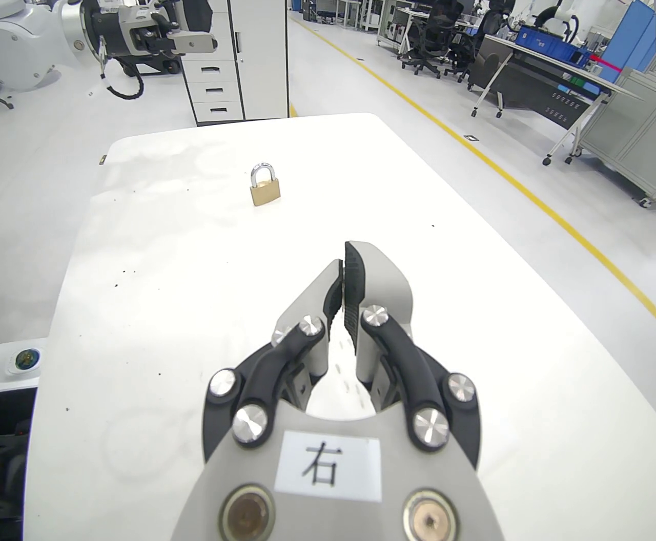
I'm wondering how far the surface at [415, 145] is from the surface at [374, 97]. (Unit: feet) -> 3.7
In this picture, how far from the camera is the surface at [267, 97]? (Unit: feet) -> 5.7
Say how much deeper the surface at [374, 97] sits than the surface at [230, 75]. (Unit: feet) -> 4.0
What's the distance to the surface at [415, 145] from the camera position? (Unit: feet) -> 6.9
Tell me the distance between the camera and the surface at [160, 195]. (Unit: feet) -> 1.3
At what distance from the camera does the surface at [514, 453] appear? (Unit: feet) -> 0.6
